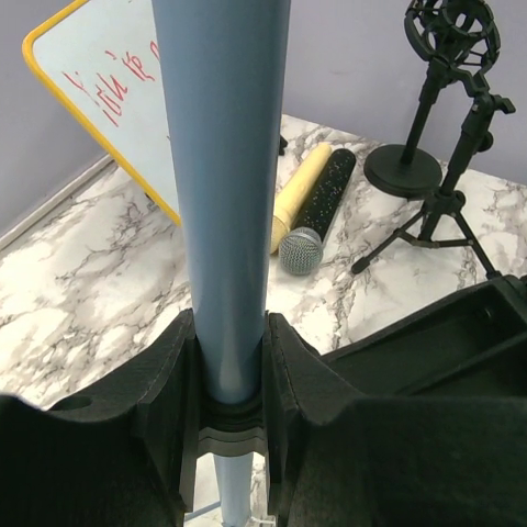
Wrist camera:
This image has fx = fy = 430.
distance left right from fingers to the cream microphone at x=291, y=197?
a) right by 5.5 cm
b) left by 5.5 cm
a) right by 5.5 cm
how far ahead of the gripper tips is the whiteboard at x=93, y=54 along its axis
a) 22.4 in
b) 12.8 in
b) 12.8 in
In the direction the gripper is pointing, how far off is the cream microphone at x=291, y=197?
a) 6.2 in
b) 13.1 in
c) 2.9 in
b) 13.1 in
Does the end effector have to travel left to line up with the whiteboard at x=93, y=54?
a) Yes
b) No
a) Yes
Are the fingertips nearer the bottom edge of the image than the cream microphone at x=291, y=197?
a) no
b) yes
b) yes
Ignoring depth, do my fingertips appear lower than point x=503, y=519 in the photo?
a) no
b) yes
a) no
